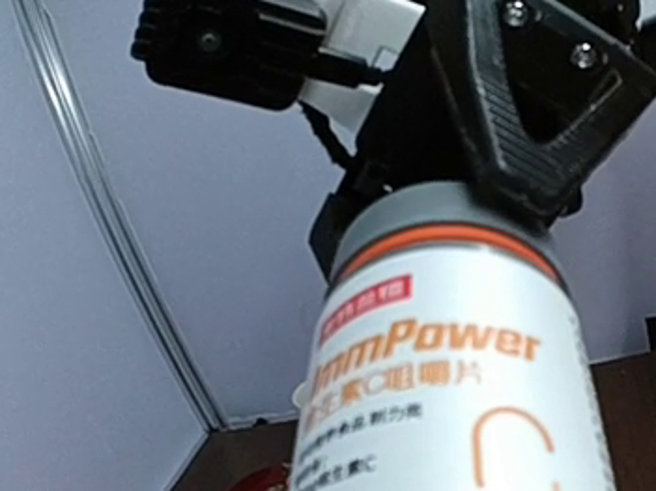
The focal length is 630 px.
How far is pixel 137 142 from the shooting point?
911 mm

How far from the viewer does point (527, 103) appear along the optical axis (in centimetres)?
15.3

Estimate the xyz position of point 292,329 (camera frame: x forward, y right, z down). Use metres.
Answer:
(0.931, -0.053, 0.124)

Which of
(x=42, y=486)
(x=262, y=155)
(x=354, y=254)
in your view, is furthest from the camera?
(x=262, y=155)

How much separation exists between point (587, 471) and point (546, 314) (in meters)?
0.029

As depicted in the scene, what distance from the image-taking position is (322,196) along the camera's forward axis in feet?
2.763

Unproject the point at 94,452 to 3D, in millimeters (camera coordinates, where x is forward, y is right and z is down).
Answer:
(796, -329, 270)

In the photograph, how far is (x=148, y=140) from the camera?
0.903 meters

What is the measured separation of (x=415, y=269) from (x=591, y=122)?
0.216 ft

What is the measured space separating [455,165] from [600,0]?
0.150 m

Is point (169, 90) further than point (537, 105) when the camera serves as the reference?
Yes

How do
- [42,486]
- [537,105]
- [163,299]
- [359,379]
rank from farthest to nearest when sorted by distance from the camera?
[163,299] → [42,486] → [537,105] → [359,379]

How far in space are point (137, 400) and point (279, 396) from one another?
227 mm

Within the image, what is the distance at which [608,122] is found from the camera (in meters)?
0.135

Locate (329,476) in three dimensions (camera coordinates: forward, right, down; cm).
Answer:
(7.6, 0.0, 2.9)

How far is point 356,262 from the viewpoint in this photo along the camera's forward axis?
0.112 metres

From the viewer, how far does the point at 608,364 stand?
2.317ft

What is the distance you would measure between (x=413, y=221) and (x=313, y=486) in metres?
0.052

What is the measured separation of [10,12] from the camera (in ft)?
2.828

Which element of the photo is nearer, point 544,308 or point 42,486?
point 544,308

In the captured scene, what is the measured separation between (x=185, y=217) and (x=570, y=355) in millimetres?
874

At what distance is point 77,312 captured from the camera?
858mm

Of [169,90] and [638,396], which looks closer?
[638,396]
